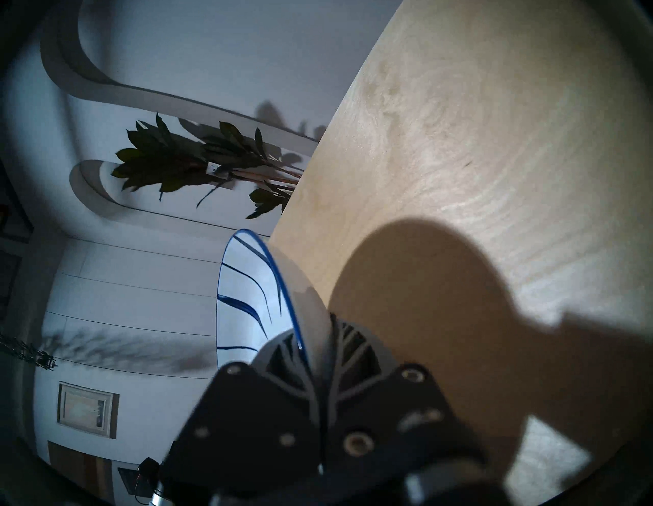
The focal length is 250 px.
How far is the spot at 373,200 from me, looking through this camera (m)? 0.209 m
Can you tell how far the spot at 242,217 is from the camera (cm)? 239.9 cm
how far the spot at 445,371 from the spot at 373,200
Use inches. 5.5 in
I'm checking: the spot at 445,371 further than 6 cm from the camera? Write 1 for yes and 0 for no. 1
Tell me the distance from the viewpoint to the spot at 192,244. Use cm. 242.2 cm
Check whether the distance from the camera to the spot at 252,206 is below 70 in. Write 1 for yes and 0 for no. 0
